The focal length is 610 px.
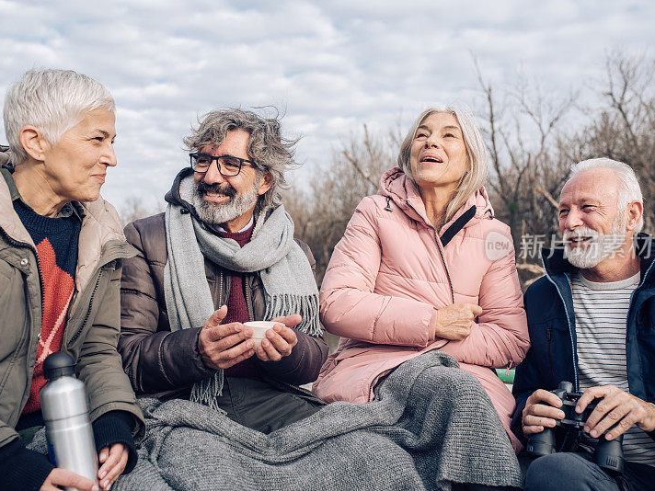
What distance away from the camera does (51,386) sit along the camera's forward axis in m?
1.90

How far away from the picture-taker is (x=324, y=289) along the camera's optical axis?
10.5ft

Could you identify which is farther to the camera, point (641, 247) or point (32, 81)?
point (641, 247)

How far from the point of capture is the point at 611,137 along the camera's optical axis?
71.7 ft

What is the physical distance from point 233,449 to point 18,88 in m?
1.62

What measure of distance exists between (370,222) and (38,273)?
1.74 meters

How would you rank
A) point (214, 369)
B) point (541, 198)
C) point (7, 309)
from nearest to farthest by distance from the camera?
point (7, 309) < point (214, 369) < point (541, 198)

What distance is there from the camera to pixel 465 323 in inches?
119

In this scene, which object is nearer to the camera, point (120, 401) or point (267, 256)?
point (120, 401)

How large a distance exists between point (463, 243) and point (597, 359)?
0.89 metres

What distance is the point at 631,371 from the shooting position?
8.41 ft

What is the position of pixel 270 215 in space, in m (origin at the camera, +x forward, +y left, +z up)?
(3.28, 0.31, 0.16)

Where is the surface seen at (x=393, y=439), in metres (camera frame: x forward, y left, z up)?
(2.48, -0.27, -0.79)

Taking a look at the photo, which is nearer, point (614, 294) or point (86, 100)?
point (86, 100)

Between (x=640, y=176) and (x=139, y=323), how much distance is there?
2118 cm

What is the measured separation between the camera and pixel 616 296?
283 cm

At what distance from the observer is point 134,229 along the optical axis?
9.54 feet

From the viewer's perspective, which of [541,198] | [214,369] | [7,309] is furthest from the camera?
[541,198]

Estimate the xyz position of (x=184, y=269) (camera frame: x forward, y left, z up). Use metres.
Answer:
(2.79, 0.66, -0.11)

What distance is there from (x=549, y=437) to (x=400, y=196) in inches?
58.5

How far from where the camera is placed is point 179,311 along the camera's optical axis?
2.74m

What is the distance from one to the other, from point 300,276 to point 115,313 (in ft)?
3.05

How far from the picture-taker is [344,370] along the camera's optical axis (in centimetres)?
304
